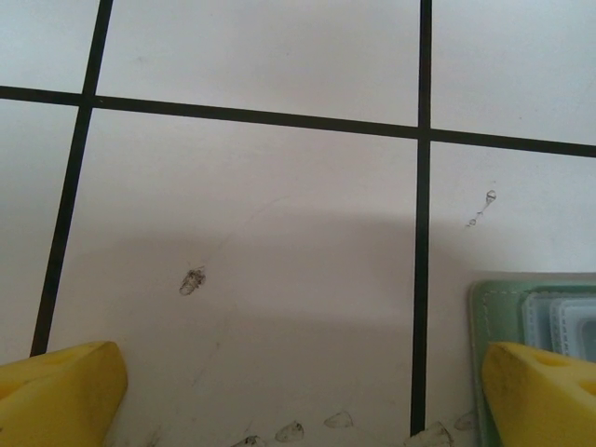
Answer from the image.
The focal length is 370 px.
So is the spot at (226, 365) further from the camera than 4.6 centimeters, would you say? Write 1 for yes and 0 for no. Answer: 1
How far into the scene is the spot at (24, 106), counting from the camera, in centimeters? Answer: 10.5 centimeters
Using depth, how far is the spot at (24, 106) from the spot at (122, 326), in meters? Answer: 0.070 meters
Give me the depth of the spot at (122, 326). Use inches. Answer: 3.8 inches
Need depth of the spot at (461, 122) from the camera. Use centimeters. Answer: 11.2 centimeters
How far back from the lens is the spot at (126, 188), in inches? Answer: 4.0 inches
